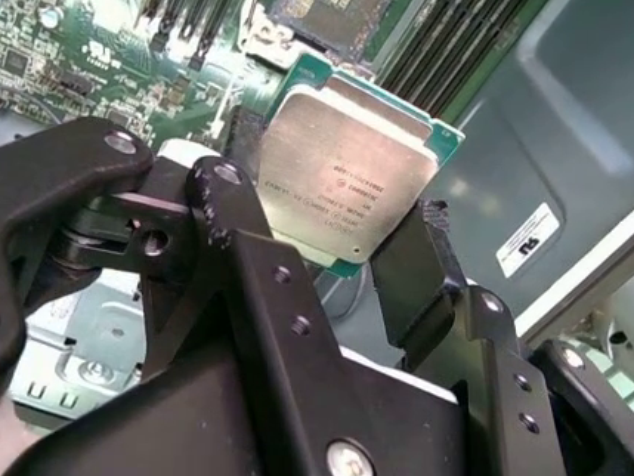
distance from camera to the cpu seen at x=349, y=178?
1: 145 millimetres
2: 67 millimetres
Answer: 1
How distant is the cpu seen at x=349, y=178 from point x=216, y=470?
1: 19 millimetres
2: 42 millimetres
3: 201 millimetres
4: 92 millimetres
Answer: 4
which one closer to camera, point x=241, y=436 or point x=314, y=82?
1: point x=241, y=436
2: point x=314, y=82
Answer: 1
